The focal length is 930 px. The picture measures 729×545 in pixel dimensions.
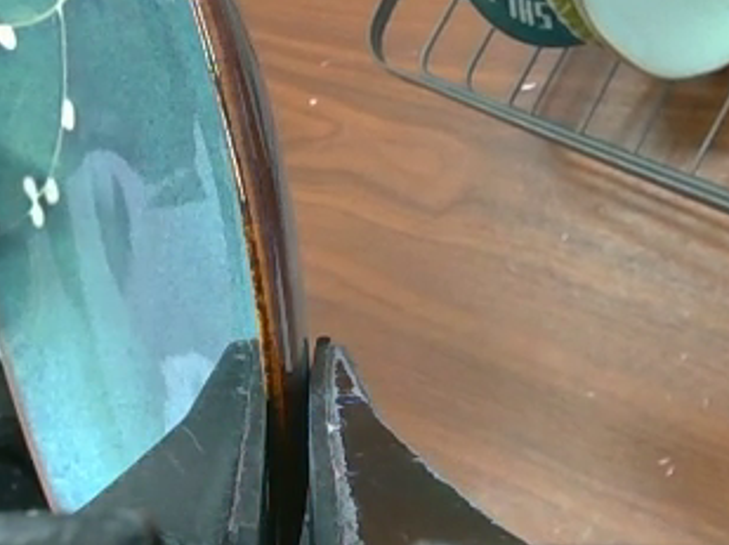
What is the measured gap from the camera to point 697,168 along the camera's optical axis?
43.7 centimetres

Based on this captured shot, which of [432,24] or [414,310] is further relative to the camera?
[432,24]

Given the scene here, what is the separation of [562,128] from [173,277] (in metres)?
0.32

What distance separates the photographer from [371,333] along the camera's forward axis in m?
0.52

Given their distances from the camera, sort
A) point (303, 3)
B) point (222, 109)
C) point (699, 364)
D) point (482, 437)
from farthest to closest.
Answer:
point (303, 3)
point (482, 437)
point (699, 364)
point (222, 109)

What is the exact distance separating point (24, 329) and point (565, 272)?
0.28 meters

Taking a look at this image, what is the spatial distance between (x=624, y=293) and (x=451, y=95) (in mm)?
146

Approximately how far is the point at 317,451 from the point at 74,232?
16.7 cm

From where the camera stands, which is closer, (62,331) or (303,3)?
(62,331)

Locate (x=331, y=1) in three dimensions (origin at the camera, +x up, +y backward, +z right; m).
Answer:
(0.179, -0.607, -0.022)

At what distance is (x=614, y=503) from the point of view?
42.1 centimetres

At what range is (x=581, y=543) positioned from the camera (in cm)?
3.4

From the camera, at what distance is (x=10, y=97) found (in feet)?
0.84

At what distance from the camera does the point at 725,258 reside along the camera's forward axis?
1.376ft

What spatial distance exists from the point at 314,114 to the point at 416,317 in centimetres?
16.1

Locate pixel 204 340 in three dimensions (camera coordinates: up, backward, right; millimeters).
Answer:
(-14, -193, -34)

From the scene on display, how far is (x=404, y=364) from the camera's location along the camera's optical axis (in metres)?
0.50

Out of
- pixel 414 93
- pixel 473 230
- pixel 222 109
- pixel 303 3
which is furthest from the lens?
pixel 303 3

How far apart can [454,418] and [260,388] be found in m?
0.37

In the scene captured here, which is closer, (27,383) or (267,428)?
(267,428)

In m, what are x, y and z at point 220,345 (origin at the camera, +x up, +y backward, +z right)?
(-0.014, -0.184, -0.029)

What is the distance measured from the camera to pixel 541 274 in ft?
1.54

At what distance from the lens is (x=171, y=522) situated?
0.253ft
